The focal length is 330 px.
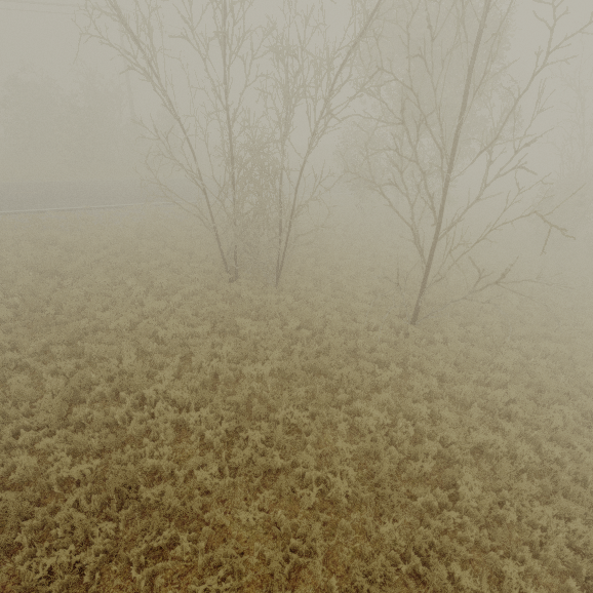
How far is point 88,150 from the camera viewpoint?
96.0 ft

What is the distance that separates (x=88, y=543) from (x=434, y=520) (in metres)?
6.65

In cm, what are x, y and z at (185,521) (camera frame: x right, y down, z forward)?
(-218, 442, 645)

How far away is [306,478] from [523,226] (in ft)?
90.7

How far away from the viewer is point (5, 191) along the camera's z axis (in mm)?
21736

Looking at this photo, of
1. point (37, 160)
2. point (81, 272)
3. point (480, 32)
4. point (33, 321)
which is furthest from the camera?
point (37, 160)

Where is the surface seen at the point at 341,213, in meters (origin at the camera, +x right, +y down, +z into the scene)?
(3.40, -6.25, 24.89)

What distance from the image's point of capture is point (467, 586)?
221 inches

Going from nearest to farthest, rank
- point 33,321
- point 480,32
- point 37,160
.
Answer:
point 480,32
point 33,321
point 37,160

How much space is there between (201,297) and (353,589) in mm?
10470

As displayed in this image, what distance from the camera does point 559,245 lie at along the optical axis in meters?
20.9

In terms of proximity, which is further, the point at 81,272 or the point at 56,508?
the point at 81,272

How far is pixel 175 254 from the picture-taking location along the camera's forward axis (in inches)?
621

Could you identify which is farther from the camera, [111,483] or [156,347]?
[156,347]

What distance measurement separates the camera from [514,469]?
24.7ft

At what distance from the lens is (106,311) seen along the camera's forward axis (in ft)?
38.1

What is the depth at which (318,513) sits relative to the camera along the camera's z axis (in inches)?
258

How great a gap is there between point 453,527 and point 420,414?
104 inches

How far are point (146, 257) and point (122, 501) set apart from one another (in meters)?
11.6

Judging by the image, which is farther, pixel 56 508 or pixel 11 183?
pixel 11 183

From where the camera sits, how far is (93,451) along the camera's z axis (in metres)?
7.40

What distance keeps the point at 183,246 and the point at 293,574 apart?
14.2m
